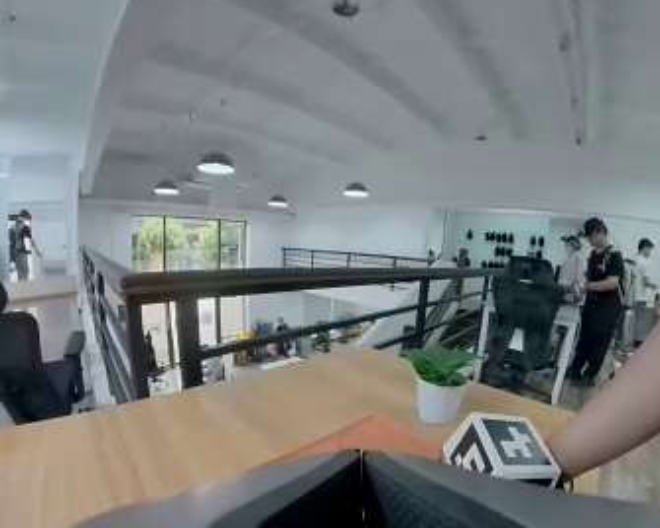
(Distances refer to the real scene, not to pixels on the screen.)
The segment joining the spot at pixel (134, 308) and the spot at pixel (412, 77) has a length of 469.8 cm.
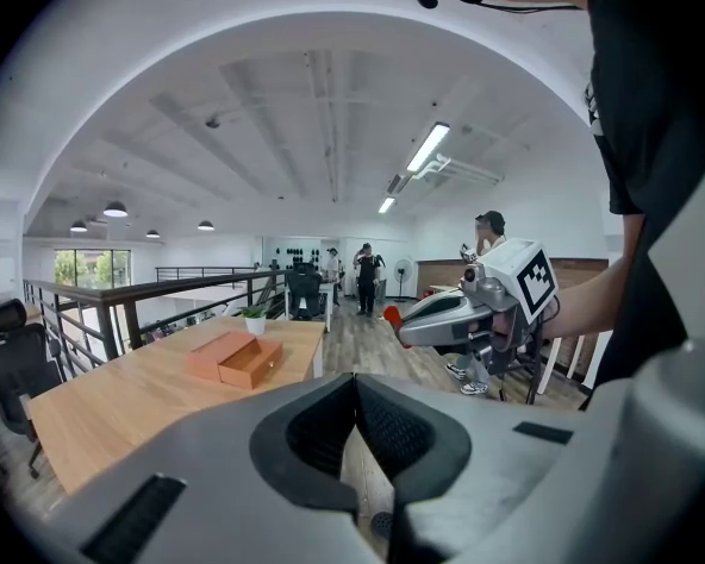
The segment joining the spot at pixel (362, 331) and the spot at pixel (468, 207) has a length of 350.2 cm.
